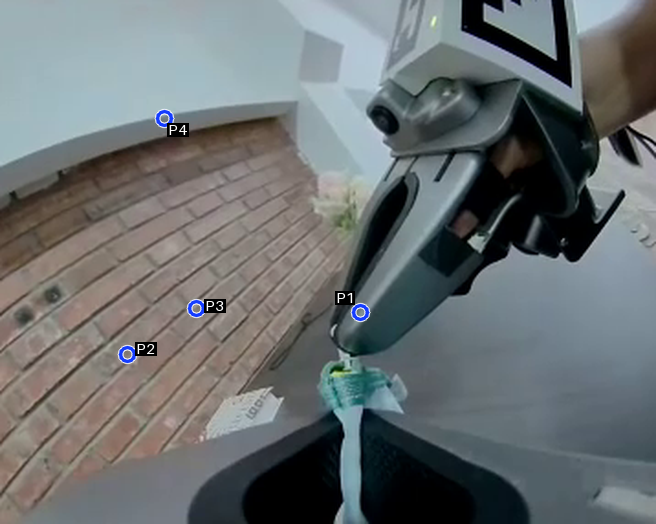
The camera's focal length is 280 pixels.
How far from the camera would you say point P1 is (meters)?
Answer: 0.120 m
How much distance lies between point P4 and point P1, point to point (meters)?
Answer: 0.783 m
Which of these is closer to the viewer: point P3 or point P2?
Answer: Point P2
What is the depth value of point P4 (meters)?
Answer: 0.631 m
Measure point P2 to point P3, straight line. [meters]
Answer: 0.199 m
